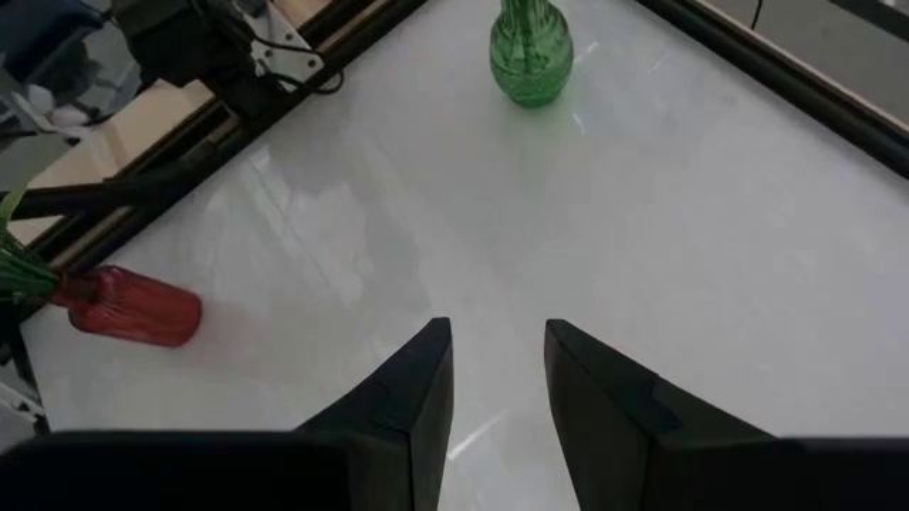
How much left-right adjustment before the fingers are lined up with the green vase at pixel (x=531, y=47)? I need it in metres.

right by 0.048

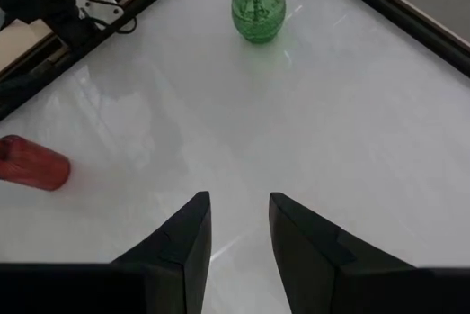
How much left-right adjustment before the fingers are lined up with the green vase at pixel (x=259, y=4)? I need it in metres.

right by 0.045

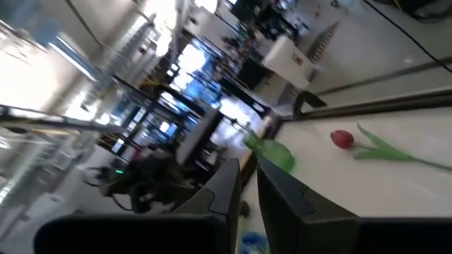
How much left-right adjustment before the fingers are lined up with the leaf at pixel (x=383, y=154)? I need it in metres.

right by 0.235

